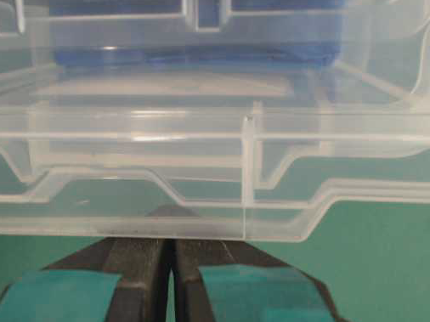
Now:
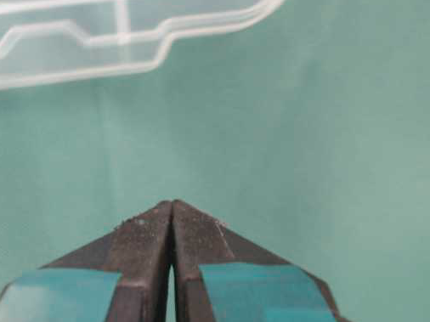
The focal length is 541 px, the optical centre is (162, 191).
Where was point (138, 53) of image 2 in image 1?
out of view
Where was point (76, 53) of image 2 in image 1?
out of view
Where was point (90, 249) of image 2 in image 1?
on the gripper
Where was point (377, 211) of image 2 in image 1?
out of view
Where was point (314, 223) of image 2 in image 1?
out of view
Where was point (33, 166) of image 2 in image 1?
out of view
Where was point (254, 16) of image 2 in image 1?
out of view
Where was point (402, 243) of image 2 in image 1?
out of view
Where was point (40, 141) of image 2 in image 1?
out of view
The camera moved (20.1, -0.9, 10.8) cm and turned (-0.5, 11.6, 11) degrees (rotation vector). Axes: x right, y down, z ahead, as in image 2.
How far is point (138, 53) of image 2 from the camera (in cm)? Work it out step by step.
Match in image 1: out of view, so can't triangulate
Estimated depth: about 22.7 cm
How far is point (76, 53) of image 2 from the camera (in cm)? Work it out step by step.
Match in image 1: out of view, so can't triangulate
Estimated depth: about 22.4 cm
